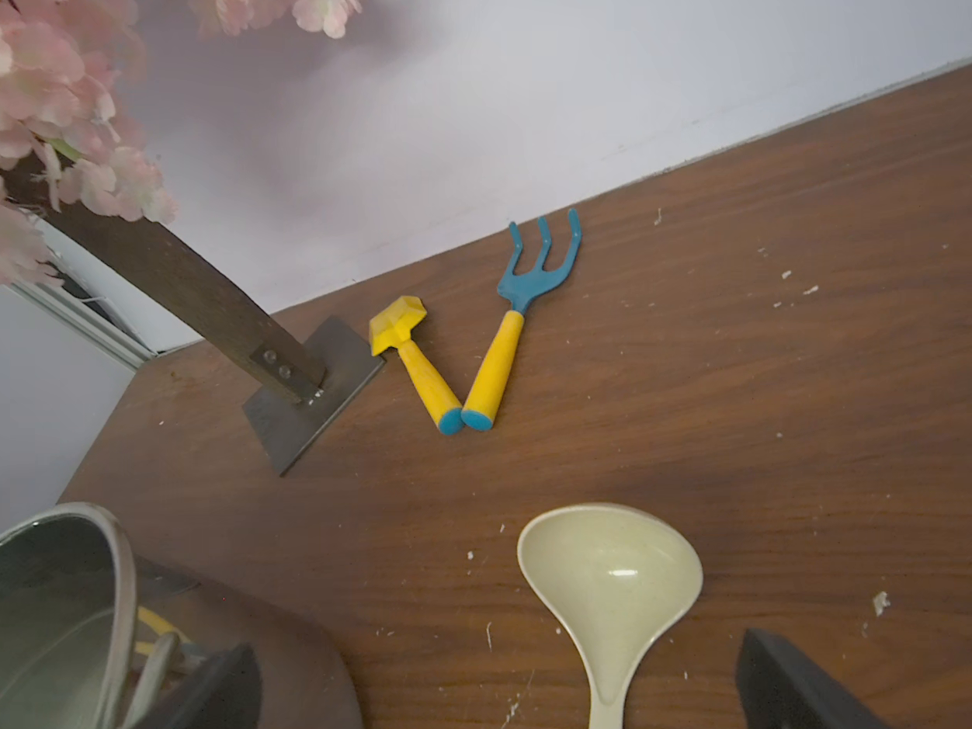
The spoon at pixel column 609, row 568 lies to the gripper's right.
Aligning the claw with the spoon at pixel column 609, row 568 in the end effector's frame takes 7.2 centimetres to the right and 12.6 centimetres down.
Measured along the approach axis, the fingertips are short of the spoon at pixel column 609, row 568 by 14.7 centimetres.
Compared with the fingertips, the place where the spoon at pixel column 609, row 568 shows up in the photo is higher.
